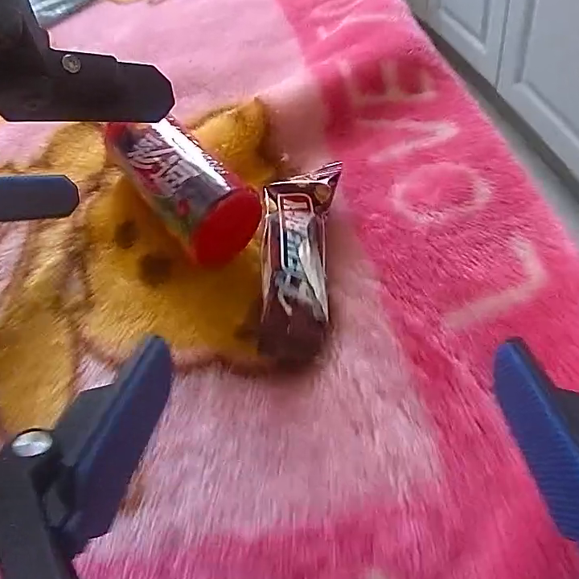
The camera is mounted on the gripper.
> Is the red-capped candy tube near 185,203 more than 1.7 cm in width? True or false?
true
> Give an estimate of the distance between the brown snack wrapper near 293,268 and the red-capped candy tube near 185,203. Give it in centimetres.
4.5 cm
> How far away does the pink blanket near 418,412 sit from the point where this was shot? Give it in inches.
5.5 in
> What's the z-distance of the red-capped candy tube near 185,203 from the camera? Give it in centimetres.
16.9 cm
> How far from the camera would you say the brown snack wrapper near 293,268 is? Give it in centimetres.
16.7 cm
